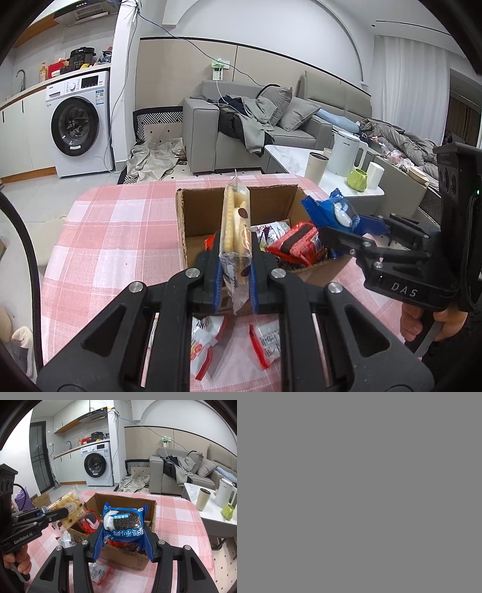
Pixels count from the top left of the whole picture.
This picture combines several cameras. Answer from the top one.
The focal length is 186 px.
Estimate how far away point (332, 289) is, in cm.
6.5
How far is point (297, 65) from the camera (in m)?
2.189
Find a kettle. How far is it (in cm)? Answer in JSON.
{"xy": [346, 157], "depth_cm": 107.3}
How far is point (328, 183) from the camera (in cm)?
100.8
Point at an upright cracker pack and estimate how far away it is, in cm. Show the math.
Location: (236, 223)
Endpoints: (219, 244), (250, 244)
Size in pixels = 250 - 219 = 31 px
Real size ≈ 1.7 cm
Distance from the camera = focal length · real size / size in pixels = 186 · 1.7 / 31 = 10.2 cm
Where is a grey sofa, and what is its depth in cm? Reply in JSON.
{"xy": [231, 151], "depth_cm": 177.5}
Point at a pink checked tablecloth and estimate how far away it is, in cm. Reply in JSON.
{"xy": [120, 229], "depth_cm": 39.3}
